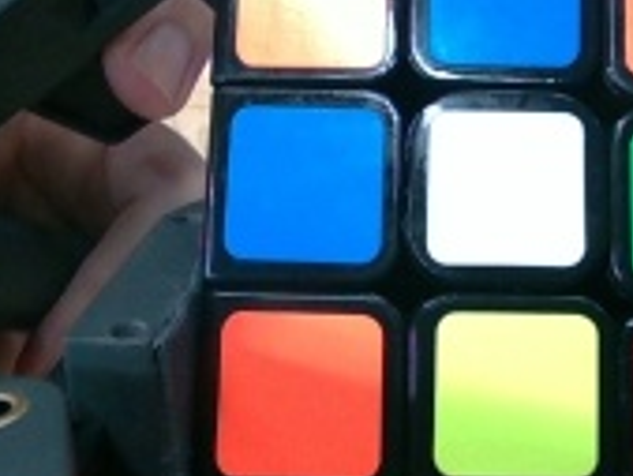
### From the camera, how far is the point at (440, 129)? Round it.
8 cm.

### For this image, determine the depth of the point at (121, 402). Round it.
It's 7 cm away.

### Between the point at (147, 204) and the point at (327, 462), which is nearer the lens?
That would be the point at (327, 462).

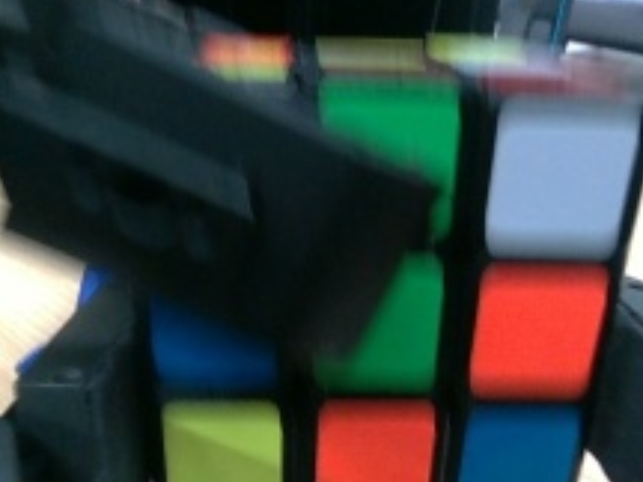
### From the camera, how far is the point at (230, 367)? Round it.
9 cm.

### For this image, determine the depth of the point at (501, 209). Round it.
It's 9 cm away.

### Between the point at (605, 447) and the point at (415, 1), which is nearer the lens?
That would be the point at (605, 447).

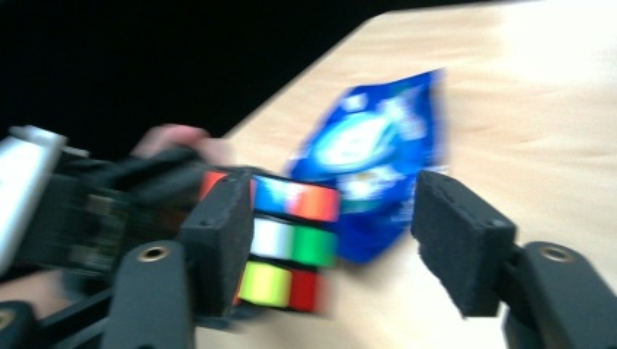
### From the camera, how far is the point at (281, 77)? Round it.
124 cm.

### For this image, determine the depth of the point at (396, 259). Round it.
It's 26 cm away.

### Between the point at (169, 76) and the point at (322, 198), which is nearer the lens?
That would be the point at (322, 198).

